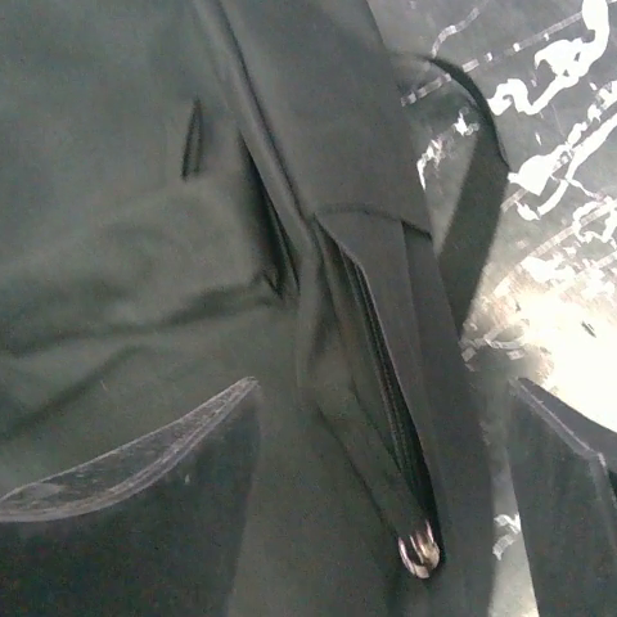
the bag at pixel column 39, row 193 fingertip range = 17.2 cm
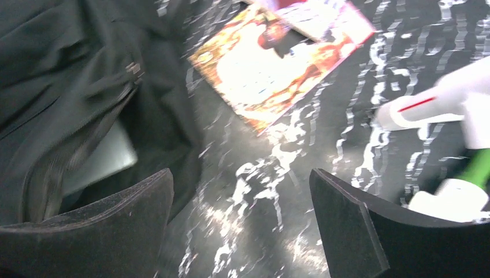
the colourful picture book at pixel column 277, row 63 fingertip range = 20.3 cm
